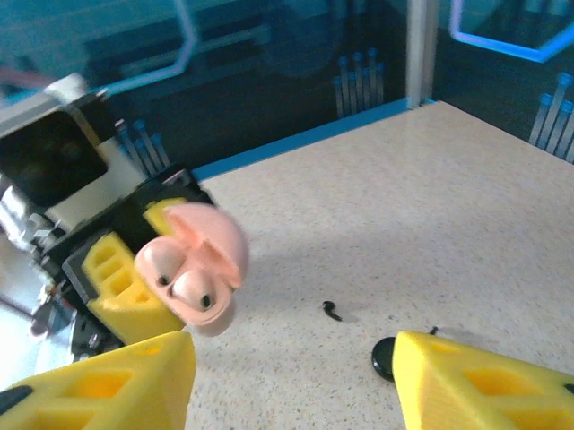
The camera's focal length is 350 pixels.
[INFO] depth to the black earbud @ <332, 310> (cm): 45
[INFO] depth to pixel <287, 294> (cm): 49
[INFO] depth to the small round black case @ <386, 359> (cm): 37
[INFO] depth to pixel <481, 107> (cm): 73
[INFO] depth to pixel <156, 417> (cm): 7
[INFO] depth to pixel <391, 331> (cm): 42
